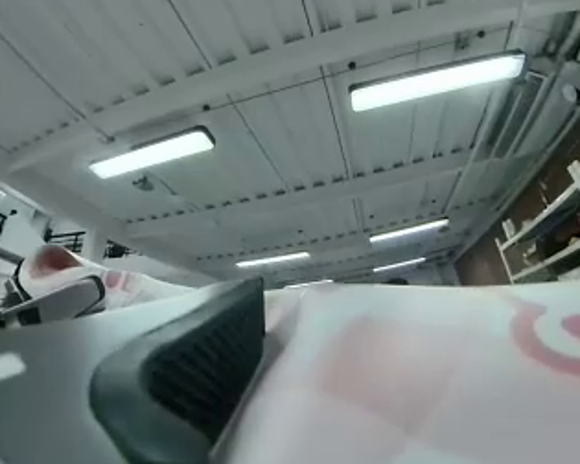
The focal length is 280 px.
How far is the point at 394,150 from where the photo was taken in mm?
2650

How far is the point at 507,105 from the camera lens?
6.531ft

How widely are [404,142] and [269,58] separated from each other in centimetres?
169.7

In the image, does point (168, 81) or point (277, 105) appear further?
point (277, 105)

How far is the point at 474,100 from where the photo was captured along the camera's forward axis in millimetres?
2038

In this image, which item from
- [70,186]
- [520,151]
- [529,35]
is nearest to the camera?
[529,35]

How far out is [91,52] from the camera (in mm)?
1320

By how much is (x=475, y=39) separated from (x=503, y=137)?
1.214 m

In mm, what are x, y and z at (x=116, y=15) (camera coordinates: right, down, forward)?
(-1046, -1198, 1125)

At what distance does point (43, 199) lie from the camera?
259.7cm

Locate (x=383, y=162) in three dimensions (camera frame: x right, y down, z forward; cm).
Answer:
(103.0, -71.5, 287.1)

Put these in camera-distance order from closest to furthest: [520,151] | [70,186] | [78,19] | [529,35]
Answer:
[78,19], [529,35], [520,151], [70,186]

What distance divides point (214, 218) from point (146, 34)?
2481 mm

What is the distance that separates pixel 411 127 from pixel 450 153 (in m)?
0.837

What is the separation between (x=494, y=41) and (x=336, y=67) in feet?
4.152

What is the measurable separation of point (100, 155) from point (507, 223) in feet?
15.461

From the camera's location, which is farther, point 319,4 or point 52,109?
point 52,109

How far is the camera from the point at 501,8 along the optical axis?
1.090m

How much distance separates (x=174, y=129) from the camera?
82.74 inches

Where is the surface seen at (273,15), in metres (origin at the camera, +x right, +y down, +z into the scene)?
(-0.094, -1.225, 1.265)

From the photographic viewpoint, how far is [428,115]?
7.195 feet

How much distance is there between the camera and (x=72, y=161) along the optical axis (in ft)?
7.825

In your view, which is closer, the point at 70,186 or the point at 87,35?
the point at 87,35
